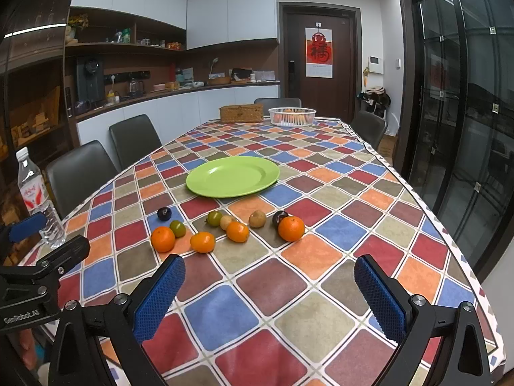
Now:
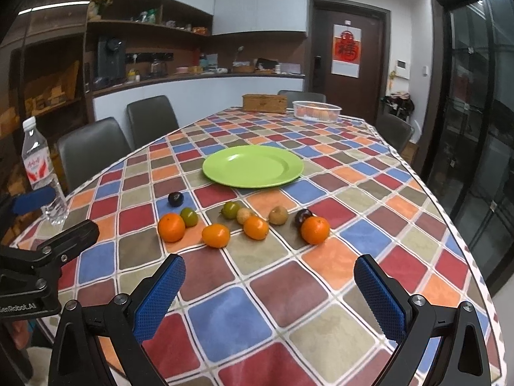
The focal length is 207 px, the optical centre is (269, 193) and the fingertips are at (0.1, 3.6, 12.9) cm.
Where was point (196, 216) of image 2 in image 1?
[184, 227]
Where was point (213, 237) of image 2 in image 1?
[200, 244]
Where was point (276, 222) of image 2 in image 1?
[256, 225]
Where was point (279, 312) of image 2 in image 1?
[264, 303]
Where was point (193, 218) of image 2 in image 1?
[181, 229]
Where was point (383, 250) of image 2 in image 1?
[358, 240]
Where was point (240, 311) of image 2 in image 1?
[229, 305]
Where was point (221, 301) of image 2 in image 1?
[212, 298]
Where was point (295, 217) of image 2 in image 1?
[273, 219]
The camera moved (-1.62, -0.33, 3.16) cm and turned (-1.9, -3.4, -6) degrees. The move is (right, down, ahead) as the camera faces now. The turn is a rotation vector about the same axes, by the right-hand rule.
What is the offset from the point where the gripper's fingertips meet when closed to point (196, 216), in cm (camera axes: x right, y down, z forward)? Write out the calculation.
Same point in image 1: (184, 227)
Lens distortion: small
Without the rotation = (184, 227) rotated by (1.9, 3.4, 6) degrees = (196, 211)
Disparity in y = 211 - 216 = -5 px, too small to triangulate
Depth: about 28.7 cm
Right of the camera: about -10.7 cm
Down from the camera: about 3.3 cm
Offset = (right, down, depth) - fingertips = (-10.7, 3.3, 28.7) - (0.1, 3.6, 12.9) = (-10.8, -0.3, 15.8) cm
Is that point where the fingertips would close? no
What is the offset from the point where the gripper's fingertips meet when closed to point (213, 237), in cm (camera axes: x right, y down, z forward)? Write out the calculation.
Same point in image 1: (200, 244)
Lens distortion: small
Without the rotation = (200, 244) rotated by (1.9, 3.4, 6) degrees = (209, 229)
Disparity in y = 229 - 237 = -8 px, too small to triangulate
Depth: about 24.5 cm
Right of the camera: about -7.0 cm
Down from the camera: about 5.4 cm
Offset = (right, down, depth) - fingertips = (-7.0, 5.4, 24.5) - (0.1, 3.6, 12.9) = (-7.1, 1.8, 11.6) cm
Is that point where the fingertips would close? no
